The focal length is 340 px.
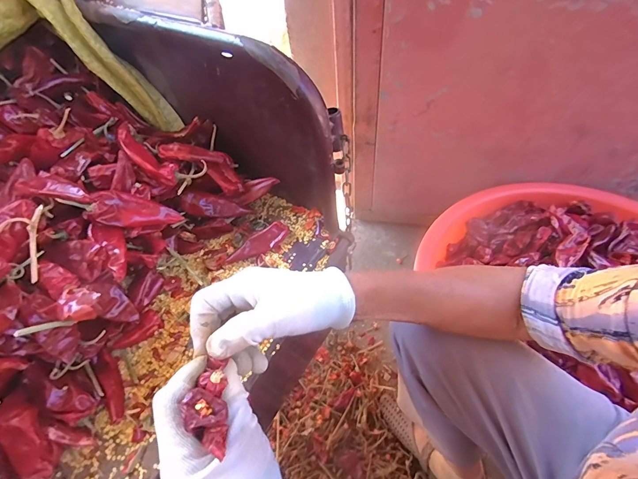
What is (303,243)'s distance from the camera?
44.2 cm

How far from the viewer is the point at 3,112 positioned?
43.2 centimetres

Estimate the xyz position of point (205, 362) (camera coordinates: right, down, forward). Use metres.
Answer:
(-0.086, 0.093, 0.260)

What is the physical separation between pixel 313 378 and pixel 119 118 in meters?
0.628

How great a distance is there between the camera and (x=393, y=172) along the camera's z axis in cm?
85.3

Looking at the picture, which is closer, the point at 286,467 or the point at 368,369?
the point at 286,467

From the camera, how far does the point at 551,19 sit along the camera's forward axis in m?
0.520

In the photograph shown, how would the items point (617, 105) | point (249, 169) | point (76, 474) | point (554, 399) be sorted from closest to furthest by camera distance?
1. point (76, 474)
2. point (554, 399)
3. point (249, 169)
4. point (617, 105)

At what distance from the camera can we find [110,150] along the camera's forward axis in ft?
1.363

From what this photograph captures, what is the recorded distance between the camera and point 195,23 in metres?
0.333

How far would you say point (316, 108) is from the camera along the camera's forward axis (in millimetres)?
315

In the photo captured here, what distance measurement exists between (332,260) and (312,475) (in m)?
0.465

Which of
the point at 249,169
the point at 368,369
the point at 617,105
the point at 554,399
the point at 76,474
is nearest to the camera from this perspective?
the point at 76,474

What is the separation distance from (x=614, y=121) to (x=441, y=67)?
1.095 ft

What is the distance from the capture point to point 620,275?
0.278 metres

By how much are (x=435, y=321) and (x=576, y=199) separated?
608mm

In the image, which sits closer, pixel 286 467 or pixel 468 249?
pixel 286 467

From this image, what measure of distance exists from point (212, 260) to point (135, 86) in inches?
9.76

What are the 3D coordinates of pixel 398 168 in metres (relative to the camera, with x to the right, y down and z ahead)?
(0.194, -0.174, 0.839)

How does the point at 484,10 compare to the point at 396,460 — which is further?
the point at 396,460

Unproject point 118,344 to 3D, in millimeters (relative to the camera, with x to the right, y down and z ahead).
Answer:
(-216, 114, 371)

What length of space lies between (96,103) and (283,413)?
634mm

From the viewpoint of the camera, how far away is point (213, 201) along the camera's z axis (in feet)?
1.420
